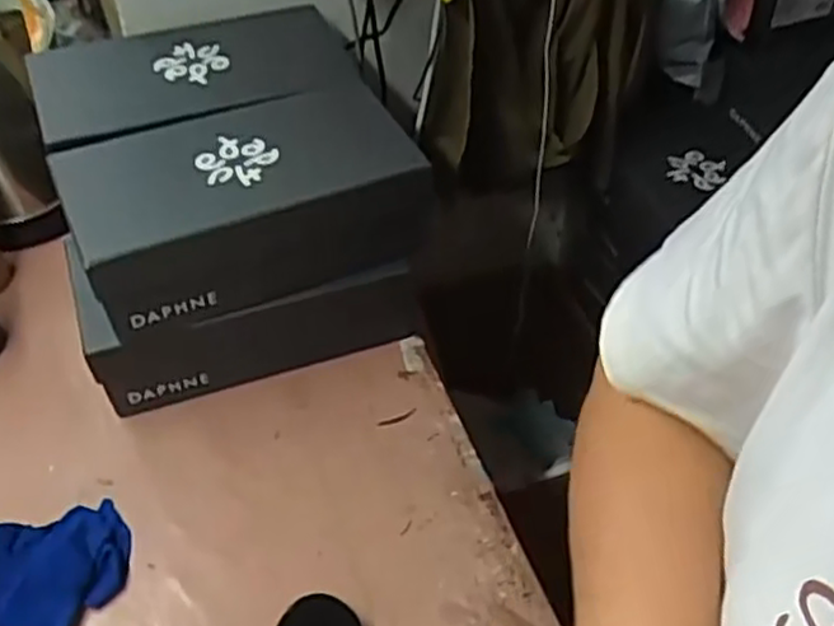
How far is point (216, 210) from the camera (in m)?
0.733
